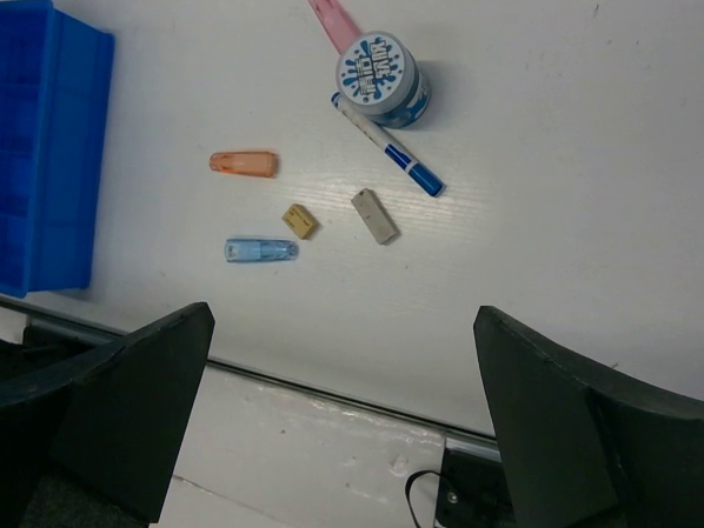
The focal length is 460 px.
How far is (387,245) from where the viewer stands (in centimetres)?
44.5

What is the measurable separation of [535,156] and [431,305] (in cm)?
15.9

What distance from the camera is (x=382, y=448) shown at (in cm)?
44.9

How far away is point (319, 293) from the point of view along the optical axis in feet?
1.565

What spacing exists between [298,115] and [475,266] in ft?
0.783

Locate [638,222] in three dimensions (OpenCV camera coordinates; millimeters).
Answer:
(227, -33, 358)

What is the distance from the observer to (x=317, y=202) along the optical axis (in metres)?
0.475

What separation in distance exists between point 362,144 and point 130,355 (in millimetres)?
382

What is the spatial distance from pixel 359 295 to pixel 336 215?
84mm

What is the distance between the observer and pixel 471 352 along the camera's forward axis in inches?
16.36

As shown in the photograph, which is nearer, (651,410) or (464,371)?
(651,410)

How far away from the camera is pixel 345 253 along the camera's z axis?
0.463 m

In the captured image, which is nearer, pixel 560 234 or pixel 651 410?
pixel 651 410

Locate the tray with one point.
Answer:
(31, 153)

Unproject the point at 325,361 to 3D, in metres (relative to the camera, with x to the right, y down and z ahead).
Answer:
(-0.027, 0.100, 0.477)

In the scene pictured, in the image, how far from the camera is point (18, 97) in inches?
25.74

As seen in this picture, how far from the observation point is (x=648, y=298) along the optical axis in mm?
357

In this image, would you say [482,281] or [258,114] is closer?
[482,281]
